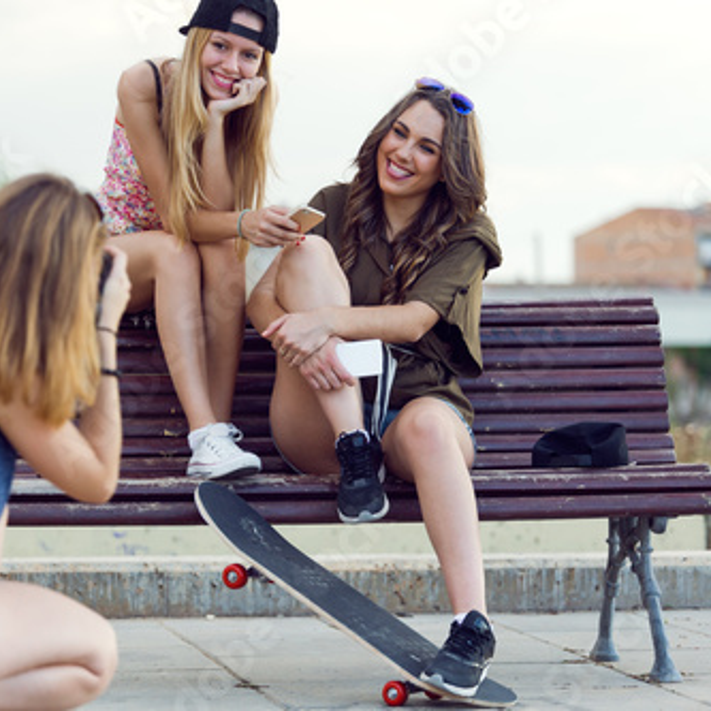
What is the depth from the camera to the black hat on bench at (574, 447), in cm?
421.5
